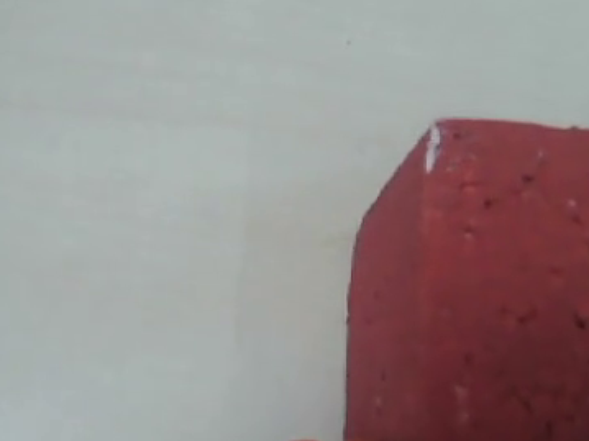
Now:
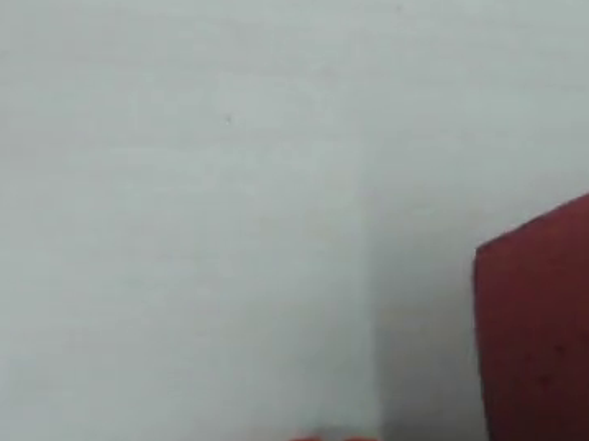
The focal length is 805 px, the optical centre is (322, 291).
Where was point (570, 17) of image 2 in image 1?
out of view
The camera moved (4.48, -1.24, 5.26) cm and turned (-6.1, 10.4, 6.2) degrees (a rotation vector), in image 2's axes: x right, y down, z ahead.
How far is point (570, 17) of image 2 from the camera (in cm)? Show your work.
Same point in image 1: out of view, so can't triangulate
Depth by eye ~ 16.5 cm
